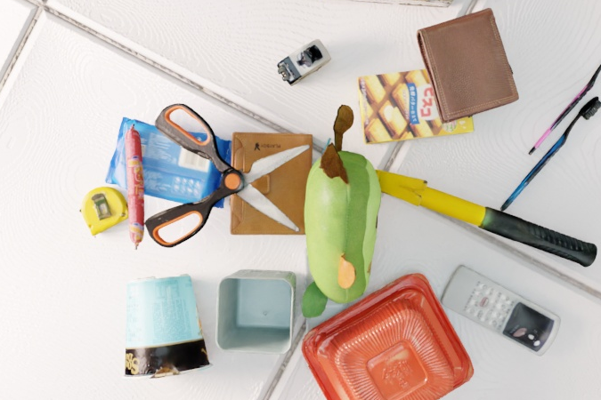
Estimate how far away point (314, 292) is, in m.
1.037
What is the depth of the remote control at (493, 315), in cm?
103.8
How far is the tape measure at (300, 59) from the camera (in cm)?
102.5
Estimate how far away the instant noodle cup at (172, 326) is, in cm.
101.9
